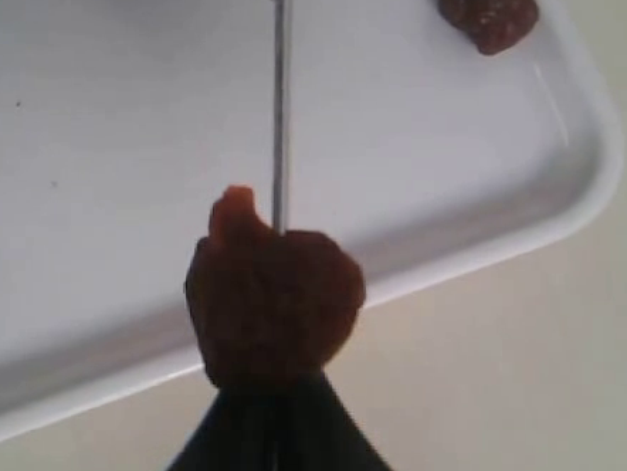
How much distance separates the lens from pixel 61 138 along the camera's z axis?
0.20 m

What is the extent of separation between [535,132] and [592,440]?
0.283ft

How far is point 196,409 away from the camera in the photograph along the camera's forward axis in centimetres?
19.1

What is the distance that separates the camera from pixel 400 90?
210 mm

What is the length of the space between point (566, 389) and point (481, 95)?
8.6 cm

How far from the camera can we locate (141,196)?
201 millimetres

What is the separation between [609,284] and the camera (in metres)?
0.20

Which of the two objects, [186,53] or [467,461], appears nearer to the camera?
[467,461]

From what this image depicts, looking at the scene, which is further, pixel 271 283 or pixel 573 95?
pixel 573 95

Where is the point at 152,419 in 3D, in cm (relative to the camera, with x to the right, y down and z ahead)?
(-4.4, 5.0, 19.0)

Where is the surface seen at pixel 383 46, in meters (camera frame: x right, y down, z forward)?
(0.021, -0.057, 0.212)

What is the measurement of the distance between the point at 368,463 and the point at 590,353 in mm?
131

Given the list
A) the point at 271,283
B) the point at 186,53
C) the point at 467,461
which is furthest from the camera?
the point at 186,53

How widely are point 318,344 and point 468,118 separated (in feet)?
0.41

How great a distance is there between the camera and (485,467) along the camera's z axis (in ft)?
0.62

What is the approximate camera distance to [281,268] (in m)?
0.10

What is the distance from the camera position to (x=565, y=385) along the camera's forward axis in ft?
0.64

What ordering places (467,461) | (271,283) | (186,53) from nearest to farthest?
(271,283) → (467,461) → (186,53)

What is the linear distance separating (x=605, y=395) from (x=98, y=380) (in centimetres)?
13.6

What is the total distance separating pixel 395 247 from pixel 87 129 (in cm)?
9.7

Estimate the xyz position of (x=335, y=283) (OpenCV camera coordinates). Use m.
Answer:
(0.003, 0.007, 0.104)

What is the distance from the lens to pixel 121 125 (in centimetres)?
20.6
